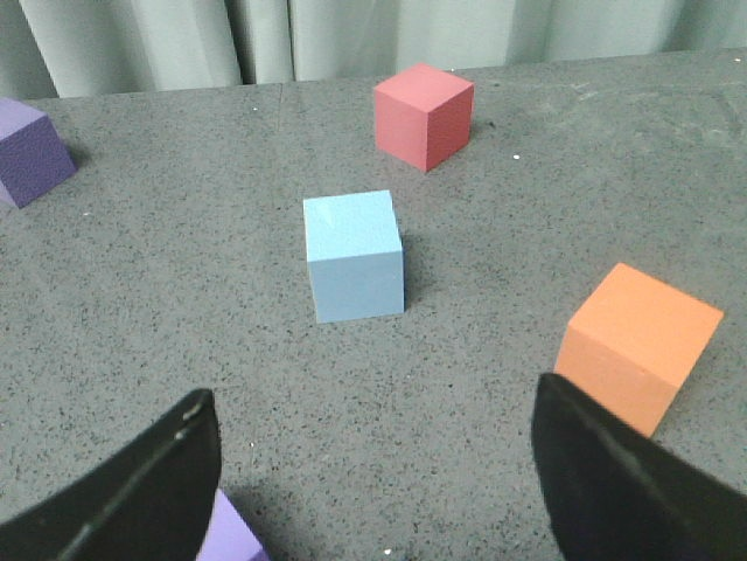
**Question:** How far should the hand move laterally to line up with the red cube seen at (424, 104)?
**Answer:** The lateral offset of the red cube seen at (424, 104) from the gripper fingertips is 3.8 cm right.

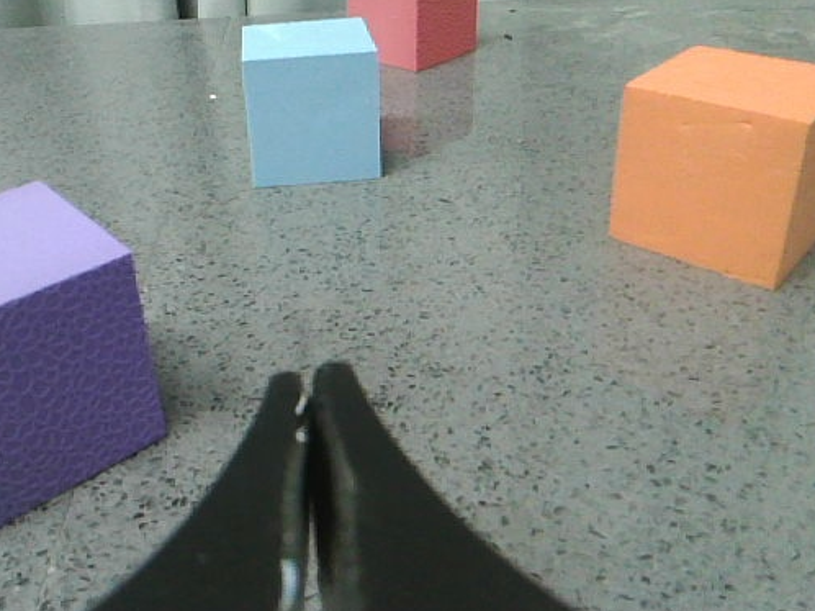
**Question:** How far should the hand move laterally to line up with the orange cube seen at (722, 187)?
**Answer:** The lateral offset of the orange cube seen at (722, 187) from the gripper fingertips is 13.7 cm right.

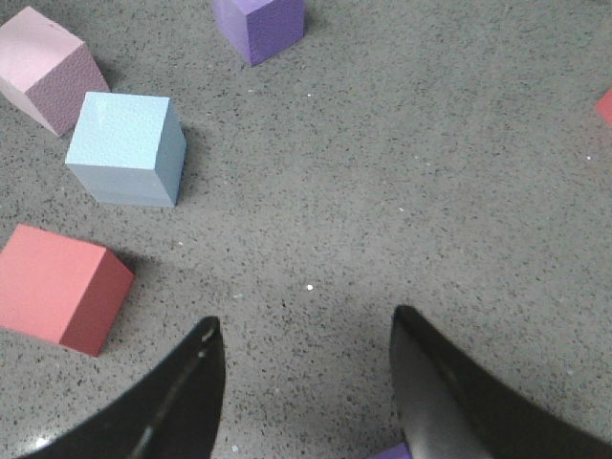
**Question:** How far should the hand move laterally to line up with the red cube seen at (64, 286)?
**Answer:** The lateral offset of the red cube seen at (64, 286) from the gripper fingertips is 14.7 cm left.

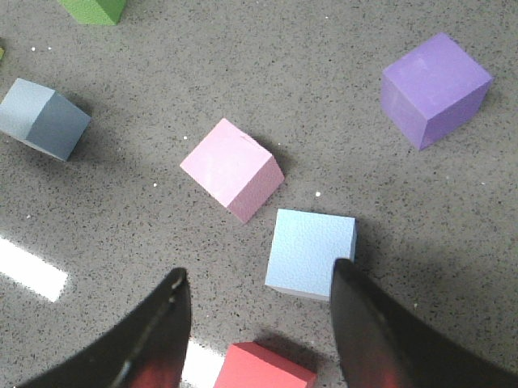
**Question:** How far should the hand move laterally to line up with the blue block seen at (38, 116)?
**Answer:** The lateral offset of the blue block seen at (38, 116) from the gripper fingertips is 23.0 cm left.

